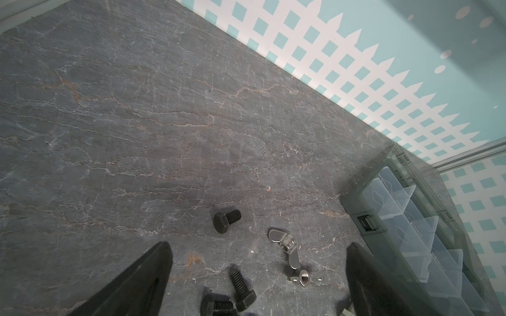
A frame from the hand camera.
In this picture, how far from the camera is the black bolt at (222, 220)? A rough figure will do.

21 centimetres

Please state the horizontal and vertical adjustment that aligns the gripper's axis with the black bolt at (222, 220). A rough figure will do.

left by 4 centimetres, down by 8 centimetres

